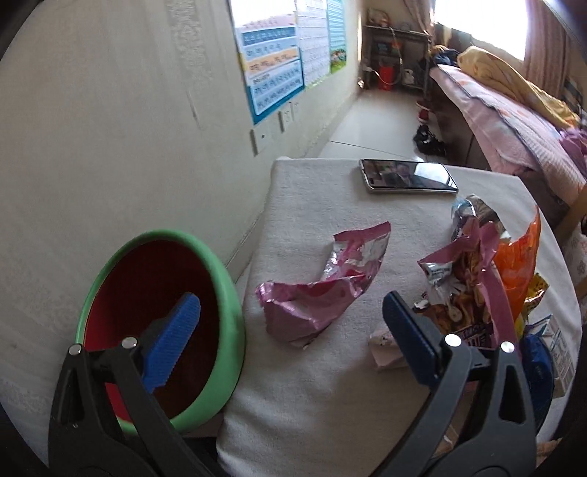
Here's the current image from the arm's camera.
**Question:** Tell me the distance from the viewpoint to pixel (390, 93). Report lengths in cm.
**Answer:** 184.3 centimeters

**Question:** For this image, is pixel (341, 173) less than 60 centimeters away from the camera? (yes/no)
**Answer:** yes

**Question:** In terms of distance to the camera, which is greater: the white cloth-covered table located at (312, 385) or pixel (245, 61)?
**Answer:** pixel (245, 61)

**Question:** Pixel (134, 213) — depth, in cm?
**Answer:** 34.8 centimeters

